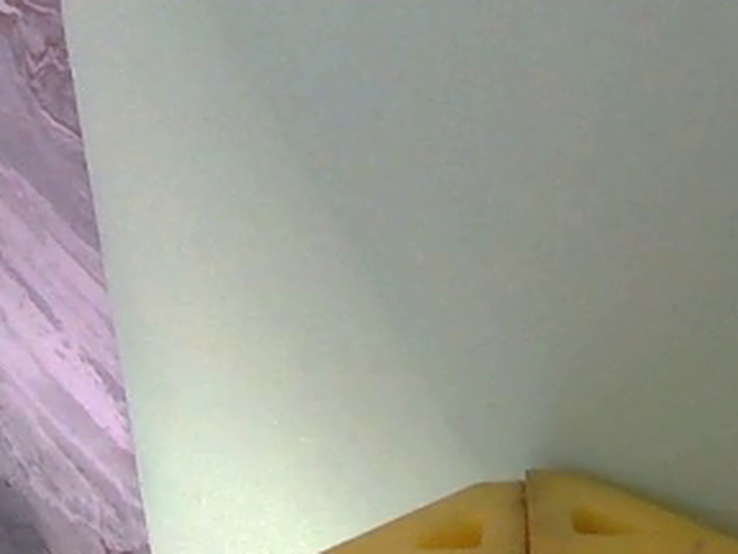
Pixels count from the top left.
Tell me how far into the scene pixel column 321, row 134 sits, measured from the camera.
Its depth is about 10.5 centimeters.
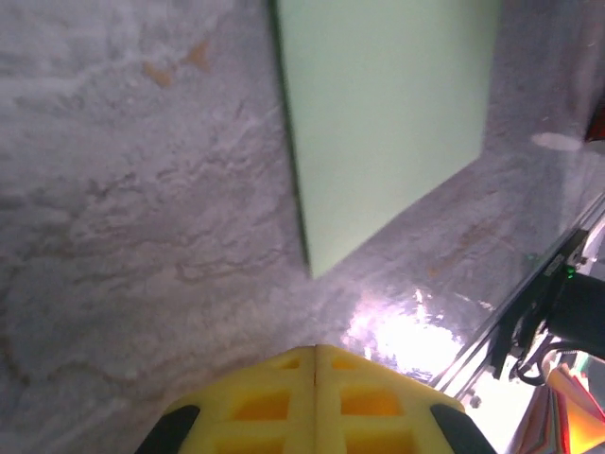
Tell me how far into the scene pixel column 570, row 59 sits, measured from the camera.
Its depth is about 19.4 centimeters.
